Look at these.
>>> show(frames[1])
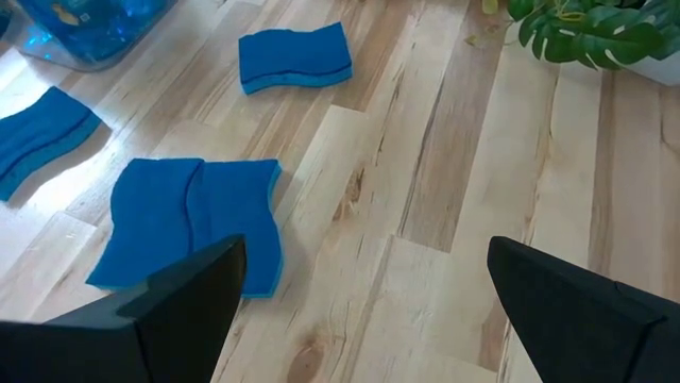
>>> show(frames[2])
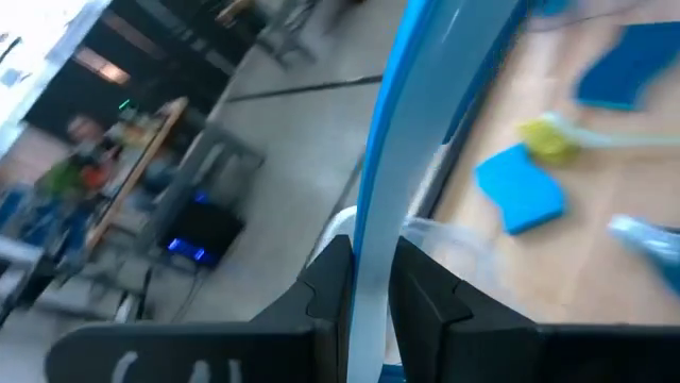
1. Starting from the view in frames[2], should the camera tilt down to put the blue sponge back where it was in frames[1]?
Yes.
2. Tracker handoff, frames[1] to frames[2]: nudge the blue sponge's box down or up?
Down.
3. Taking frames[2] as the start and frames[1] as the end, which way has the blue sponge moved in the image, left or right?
Left.
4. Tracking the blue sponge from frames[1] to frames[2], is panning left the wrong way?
Yes.
